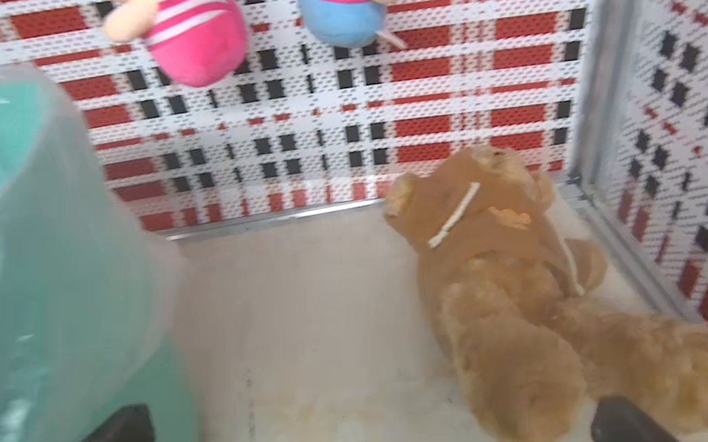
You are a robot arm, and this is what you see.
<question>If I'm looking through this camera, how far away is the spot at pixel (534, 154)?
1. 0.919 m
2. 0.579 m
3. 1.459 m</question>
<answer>2</answer>
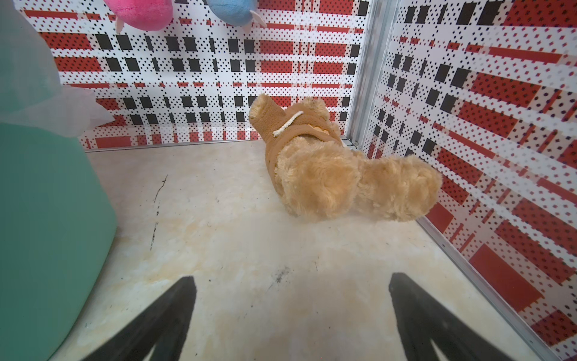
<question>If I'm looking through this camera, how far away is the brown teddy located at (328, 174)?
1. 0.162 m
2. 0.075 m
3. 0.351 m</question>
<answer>1</answer>
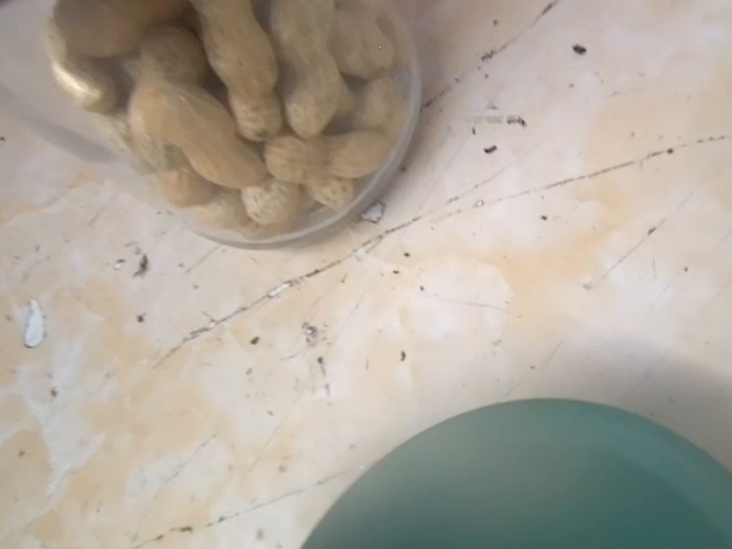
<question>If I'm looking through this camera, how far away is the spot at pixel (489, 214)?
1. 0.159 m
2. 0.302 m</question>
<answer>1</answer>
